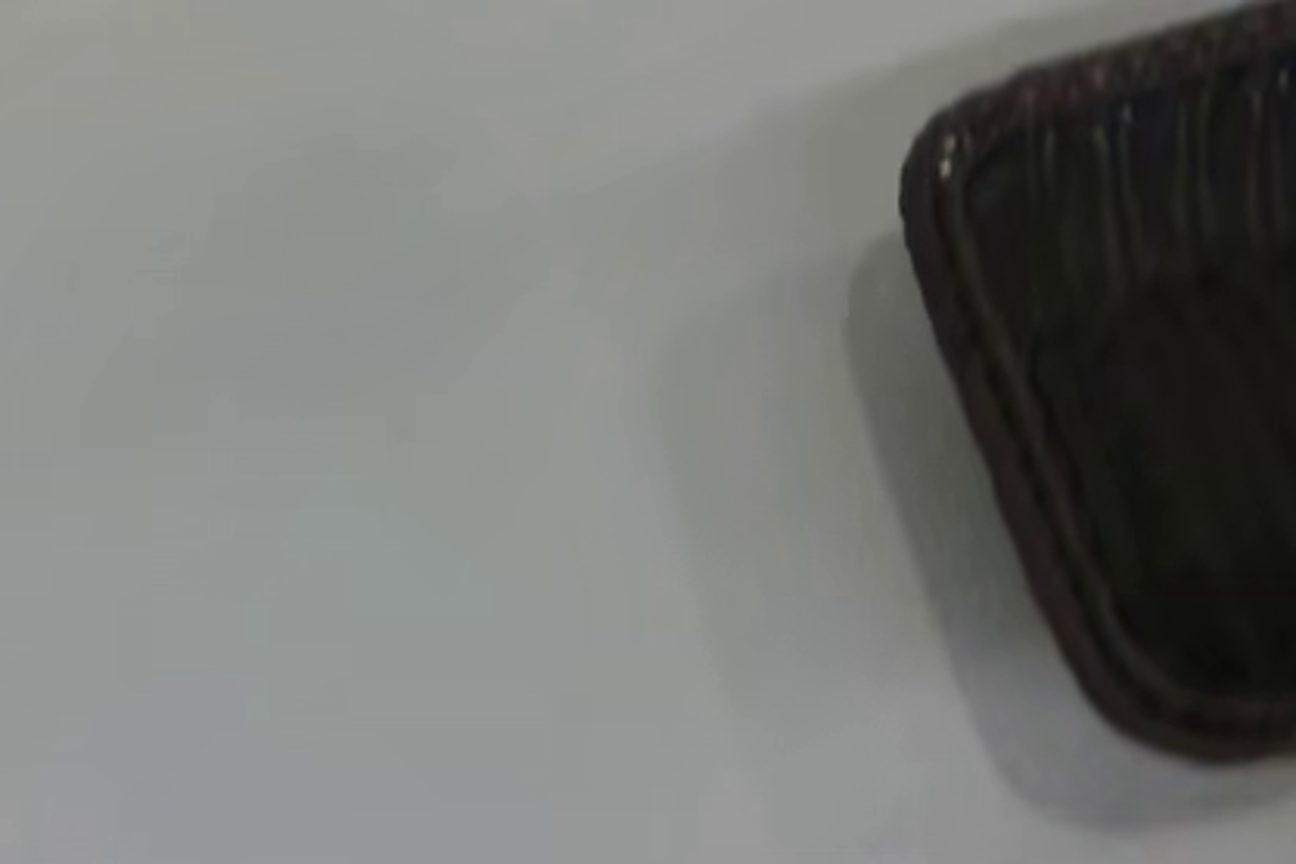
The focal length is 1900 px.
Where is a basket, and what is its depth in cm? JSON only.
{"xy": [1176, 414], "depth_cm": 56.2}
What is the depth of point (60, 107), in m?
0.675
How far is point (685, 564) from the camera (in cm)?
58.9
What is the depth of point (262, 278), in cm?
64.2
